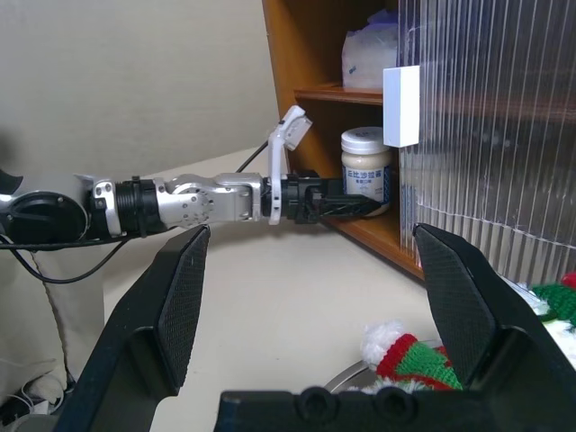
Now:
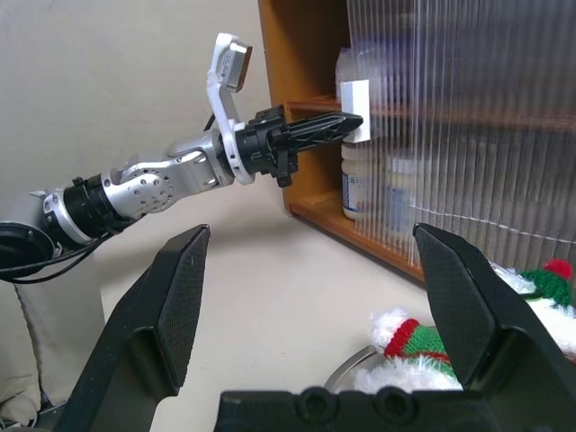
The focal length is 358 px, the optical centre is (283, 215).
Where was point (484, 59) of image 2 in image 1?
[500, 40]
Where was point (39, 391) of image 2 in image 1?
[65, 372]
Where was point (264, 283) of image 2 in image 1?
[265, 282]
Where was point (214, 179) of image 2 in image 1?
moved
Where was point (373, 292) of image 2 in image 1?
[377, 295]
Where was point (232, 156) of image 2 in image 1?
moved
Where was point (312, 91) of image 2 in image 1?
[318, 76]
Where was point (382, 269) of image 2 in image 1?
[390, 269]
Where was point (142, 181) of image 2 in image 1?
moved
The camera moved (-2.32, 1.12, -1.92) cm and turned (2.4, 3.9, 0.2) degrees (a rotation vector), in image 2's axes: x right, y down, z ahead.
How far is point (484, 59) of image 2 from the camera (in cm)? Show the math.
Same point in image 1: (500, 40)
Lens distortion: small
Corrected for the turn = (500, 40) rotated by (-2.4, -3.9, -0.2) degrees = (464, 64)
Shift in x = 464 - 484 = -20 px
Pixels from centre = 464 - 283 = 181 px
Depth = (focal length * move right - pixels from centre * move ahead) / shift = (358 * (-2.32) - 181 * (-1.92)) / (-20) = (-830.56 - (-347.52)) / (-20) = -483.04 / (-20) = 24.2 cm
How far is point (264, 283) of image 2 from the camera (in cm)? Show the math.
Same point in image 1: (265, 282)
Lens distortion: small
Corrected for the turn = (265, 282) rotated by (-2.4, -3.9, -0.2) degrees = (240, 298)
Shift in x = 240 - 264 = -24 px
Pixels from centre = 240 - 283 = -43 px
Depth = (focal length * move right - pixels from centre * move ahead) / shift = (358 * (-2.32) - (-43) * (-1.92)) / (-24) = (-830.56 - 82.56) / (-24) = -913.12 / (-24) = 38.0 cm
